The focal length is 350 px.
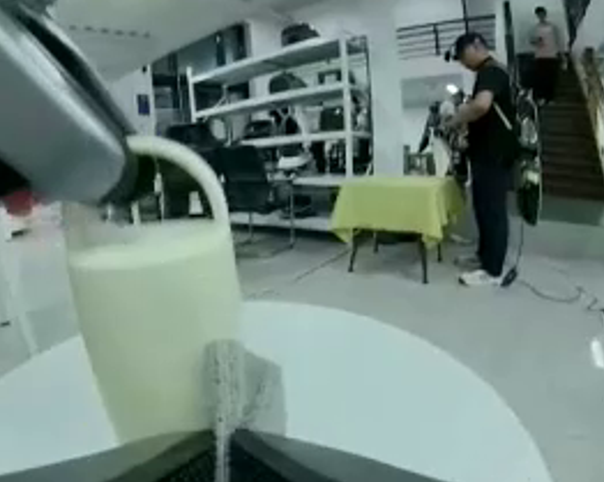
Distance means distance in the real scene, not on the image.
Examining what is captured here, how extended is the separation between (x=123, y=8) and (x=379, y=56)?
3103mm

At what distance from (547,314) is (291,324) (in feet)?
6.600

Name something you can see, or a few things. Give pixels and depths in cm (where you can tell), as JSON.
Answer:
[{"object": "thin grey cloth", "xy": [231, 377]}, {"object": "yellow-covered table", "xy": [395, 213], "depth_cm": 228.9}, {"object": "drink container", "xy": [148, 296]}]

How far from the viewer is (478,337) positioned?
1646 mm

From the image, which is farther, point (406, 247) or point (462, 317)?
point (406, 247)

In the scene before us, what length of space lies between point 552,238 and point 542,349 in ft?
5.829

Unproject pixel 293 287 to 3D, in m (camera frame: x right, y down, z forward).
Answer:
(-0.050, 0.309, 2.346)

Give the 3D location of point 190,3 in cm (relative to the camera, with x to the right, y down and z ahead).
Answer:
(-128.8, -305.5, 383.0)

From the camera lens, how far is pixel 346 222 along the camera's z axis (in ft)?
8.240

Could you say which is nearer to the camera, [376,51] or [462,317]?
[462,317]

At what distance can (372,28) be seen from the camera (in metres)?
3.233

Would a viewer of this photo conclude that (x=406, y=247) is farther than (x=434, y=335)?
Yes

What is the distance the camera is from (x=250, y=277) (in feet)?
8.343

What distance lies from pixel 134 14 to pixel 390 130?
3531 mm

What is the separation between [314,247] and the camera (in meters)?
3.285

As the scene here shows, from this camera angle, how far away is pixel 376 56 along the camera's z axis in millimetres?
3280

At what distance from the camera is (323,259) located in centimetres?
292.3

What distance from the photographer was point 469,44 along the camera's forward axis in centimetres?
223.3
